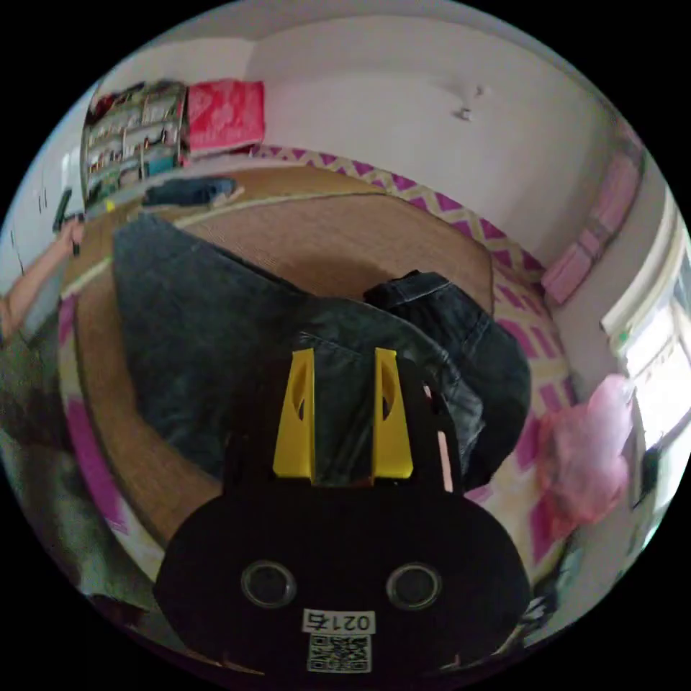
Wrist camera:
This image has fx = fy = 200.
How far back from the lens is the spot at x=418, y=276? I need it in cm. No need to be exact. Answer in a sentence.
Its depth is about 48 centimeters.
How far off is the spot at x=499, y=493 from whoever took this picture? I need it in cm. No need to be exact. Answer in a sentence.
The spot at x=499, y=493 sits about 32 centimeters away.
Which one is deeper in the image, the spot at x=206, y=375 or the spot at x=452, y=227? Answer in a sentence.
That's the spot at x=452, y=227.
What's the distance between the spot at x=418, y=276 and the spot at x=206, y=375? I need it in cm. No need to be exact. Answer in a sentence.
It's about 52 centimeters.
Is the gap between the camera and the spot at x=407, y=219 smaller than 200 centimeters?
yes
Quick one: depth of the spot at x=173, y=424? I need it in cm. No need to be exact. Answer in a sentence.
It's about 24 centimeters away.
Tell me how far into the scene the spot at x=245, y=203 sits, measured from the camera. I need it in cm. No need to be exact. Answer in a sentence.
Its depth is about 82 centimeters.
Q: distance between the spot at x=245, y=203 and the spot at x=407, y=219? I need it in cm. No need to be exact. Tell me briefly.
Somewhere around 103 centimeters.
